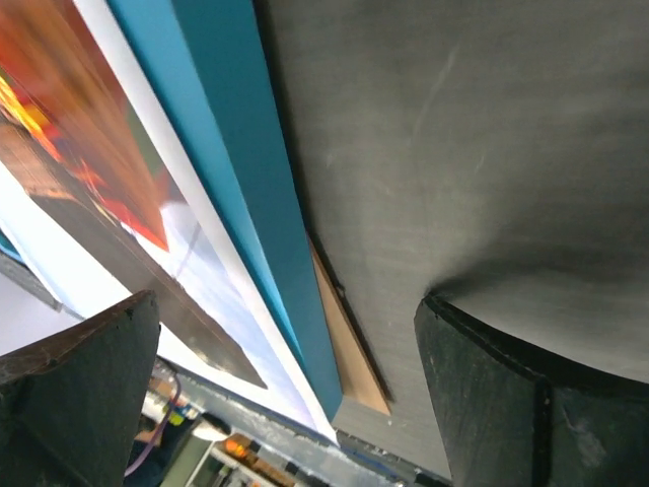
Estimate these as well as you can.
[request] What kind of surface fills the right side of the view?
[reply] It is a plain, dark grey surface with a few faint scuffs.
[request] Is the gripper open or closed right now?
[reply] The gripper is open, with a wide gap between its two dark fingers.
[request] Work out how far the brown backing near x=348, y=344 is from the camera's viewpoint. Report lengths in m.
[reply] 0.204 meters.
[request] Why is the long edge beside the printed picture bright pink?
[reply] The long edge beside the picture isn't pink; it is blue.
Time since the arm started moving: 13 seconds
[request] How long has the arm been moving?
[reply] 13 seconds
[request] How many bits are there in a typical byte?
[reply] Eight bits
